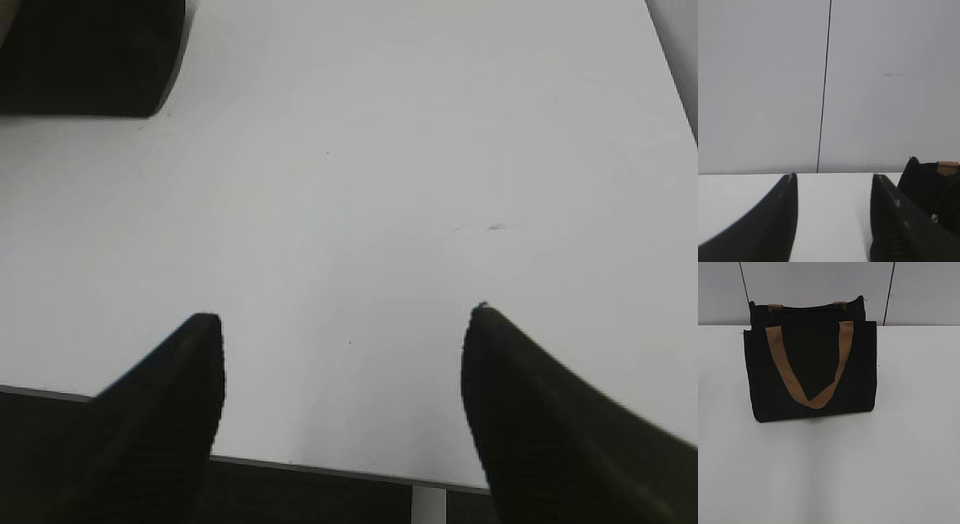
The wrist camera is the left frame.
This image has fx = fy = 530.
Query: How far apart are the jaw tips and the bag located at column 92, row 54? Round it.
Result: roughly 37 cm
